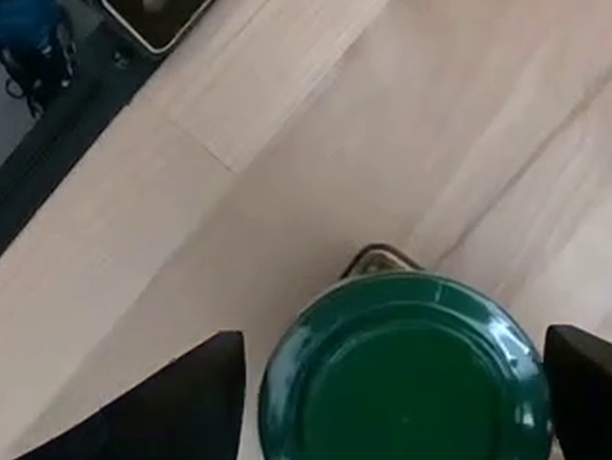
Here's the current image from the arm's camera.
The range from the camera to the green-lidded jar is 9.0 cm.
